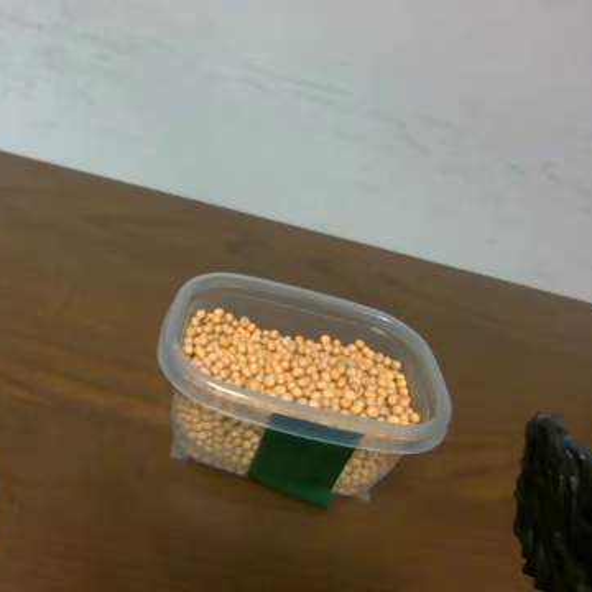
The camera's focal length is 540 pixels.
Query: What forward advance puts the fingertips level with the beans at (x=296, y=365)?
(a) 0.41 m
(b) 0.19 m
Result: b
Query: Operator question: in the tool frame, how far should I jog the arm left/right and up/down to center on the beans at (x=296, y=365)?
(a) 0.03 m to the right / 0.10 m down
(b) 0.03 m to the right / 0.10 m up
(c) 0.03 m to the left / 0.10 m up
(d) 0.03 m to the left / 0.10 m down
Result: a
